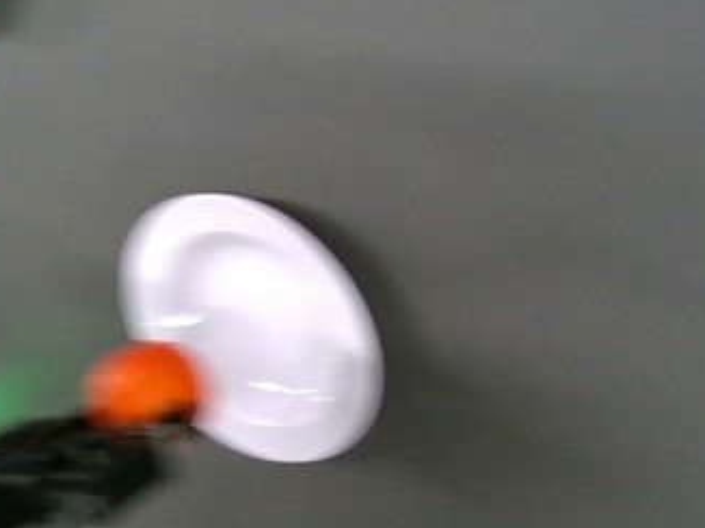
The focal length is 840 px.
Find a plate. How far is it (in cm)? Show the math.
Location: (275, 340)
Opposite edges: (163, 202), (347, 450)
Span in the image = sqrt((347 - 163)**2 + (450 - 202)**2) = 309 px
Actual span ~ 22.7 cm
Depth = focal length * actual span / span in the image = 840 * 22.7 / 309 = 61.7 cm
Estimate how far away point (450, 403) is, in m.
0.593
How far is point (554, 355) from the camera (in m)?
0.533
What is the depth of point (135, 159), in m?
0.650
